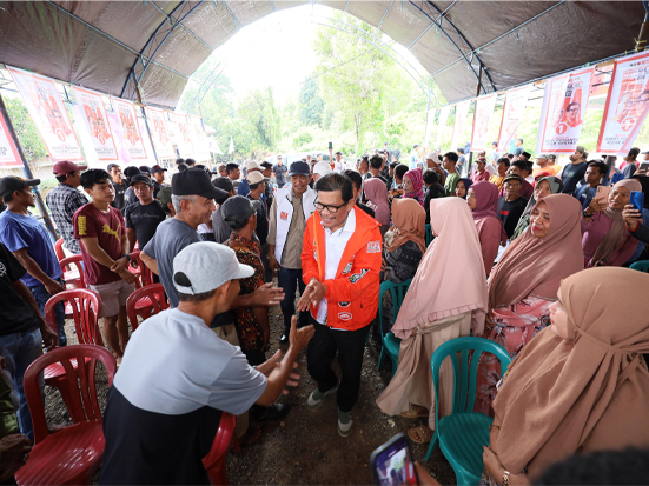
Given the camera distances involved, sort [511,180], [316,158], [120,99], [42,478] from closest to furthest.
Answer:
1. [42,478]
2. [511,180]
3. [120,99]
4. [316,158]

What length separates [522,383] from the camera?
51.9 inches

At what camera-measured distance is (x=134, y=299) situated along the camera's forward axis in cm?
268

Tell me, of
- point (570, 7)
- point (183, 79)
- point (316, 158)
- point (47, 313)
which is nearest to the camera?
point (47, 313)

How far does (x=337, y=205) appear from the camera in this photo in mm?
1944

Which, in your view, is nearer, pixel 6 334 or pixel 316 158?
pixel 6 334

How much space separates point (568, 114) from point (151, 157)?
1088 centimetres

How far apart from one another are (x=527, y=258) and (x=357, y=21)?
73.4 ft

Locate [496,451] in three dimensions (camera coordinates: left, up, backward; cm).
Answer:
(-81, -97, -128)

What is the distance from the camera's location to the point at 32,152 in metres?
16.2

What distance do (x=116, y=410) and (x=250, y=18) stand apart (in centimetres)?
1406

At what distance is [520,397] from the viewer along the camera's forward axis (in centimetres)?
124

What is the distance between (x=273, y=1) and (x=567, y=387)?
1460 centimetres

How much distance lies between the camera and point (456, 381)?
196cm

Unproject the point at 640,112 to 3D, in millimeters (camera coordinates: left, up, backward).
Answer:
(-4826, 1998, -4134)

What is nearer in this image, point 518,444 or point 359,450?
point 518,444

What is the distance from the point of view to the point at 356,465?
216cm

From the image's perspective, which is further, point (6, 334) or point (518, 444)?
point (6, 334)

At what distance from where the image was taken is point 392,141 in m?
21.4

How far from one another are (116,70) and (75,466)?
9.58 meters

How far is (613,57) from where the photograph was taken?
17.0ft

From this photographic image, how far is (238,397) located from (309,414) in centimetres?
160

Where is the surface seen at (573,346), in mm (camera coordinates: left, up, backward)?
(-1041, -433, -1139)
